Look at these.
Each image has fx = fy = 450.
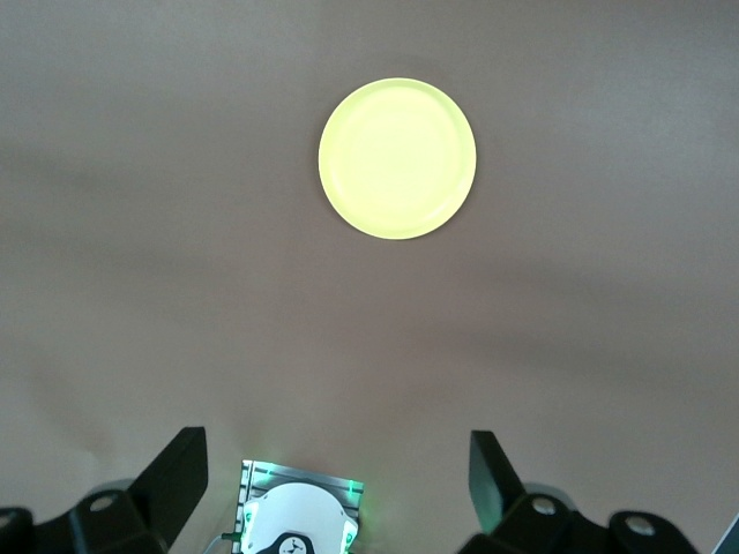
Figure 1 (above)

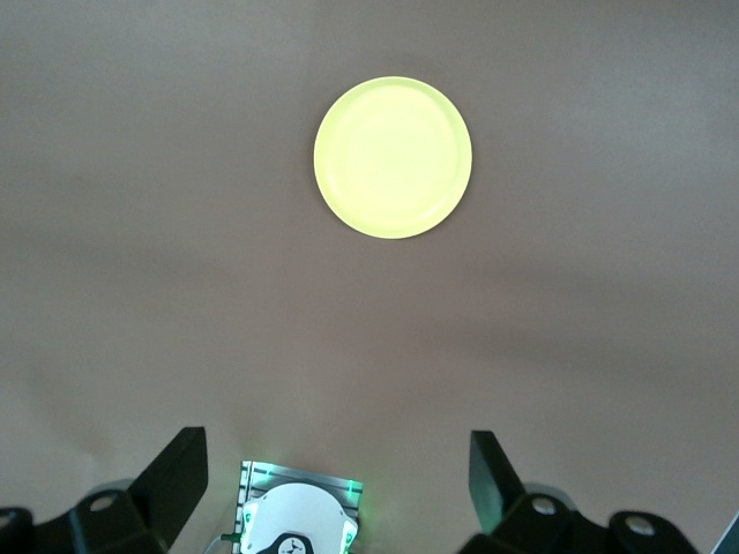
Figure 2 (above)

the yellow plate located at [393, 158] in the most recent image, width 18.8 cm
